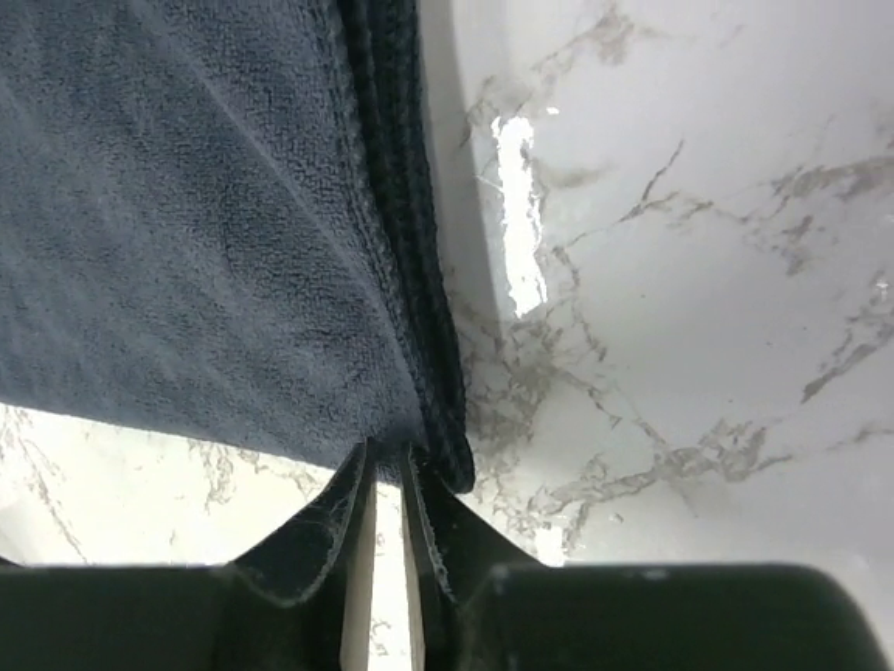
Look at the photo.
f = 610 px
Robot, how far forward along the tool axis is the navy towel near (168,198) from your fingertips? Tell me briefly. About 0.066 meters, forward only.
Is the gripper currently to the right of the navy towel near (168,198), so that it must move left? Yes
